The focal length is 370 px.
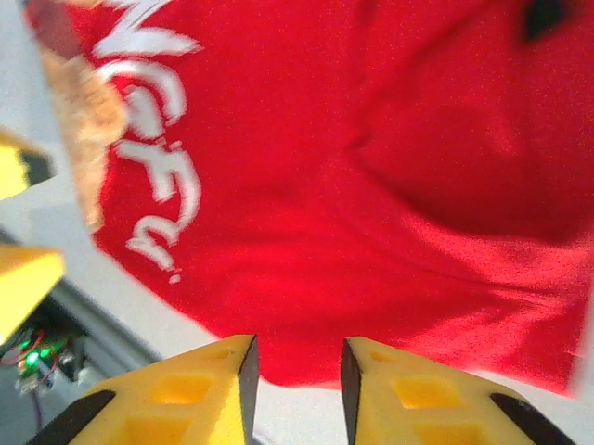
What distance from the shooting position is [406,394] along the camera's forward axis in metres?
0.072

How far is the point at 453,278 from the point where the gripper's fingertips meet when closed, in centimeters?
7.7

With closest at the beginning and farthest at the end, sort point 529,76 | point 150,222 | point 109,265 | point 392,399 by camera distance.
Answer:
point 392,399 → point 529,76 → point 150,222 → point 109,265

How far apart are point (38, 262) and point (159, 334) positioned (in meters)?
0.158

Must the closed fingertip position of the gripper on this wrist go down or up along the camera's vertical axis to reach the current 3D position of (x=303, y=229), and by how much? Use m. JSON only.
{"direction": "up", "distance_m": 0.030}

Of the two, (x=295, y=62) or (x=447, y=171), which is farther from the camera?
(x=295, y=62)

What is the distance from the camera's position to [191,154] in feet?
0.700

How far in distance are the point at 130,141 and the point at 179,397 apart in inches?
7.98

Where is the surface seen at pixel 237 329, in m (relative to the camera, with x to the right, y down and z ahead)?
(-0.033, 0.061, 0.207)

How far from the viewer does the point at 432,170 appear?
0.143 metres

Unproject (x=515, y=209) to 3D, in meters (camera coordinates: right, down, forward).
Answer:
(0.079, -0.005, 0.129)

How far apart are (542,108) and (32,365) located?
52.2 cm

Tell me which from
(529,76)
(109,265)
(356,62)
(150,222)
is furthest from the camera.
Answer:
(109,265)

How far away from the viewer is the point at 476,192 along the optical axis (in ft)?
0.445

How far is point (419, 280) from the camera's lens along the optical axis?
5.92 inches

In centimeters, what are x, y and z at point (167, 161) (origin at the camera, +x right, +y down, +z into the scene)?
(-7.9, -3.7, 22.4)

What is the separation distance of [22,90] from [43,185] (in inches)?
3.57

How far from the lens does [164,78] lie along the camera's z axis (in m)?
0.207

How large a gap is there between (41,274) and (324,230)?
12.3 cm

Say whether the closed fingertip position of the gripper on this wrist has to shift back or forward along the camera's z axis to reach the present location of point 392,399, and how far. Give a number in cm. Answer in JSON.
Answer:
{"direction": "back", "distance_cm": 3.1}

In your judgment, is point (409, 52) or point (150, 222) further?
point (150, 222)

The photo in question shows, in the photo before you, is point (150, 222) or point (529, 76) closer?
point (529, 76)

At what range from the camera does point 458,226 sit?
13.7cm

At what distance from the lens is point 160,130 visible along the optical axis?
22.0cm

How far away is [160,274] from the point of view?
0.800 feet

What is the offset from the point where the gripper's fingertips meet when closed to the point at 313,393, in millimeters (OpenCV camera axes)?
(9, 66, 117)

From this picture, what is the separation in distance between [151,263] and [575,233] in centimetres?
23.1
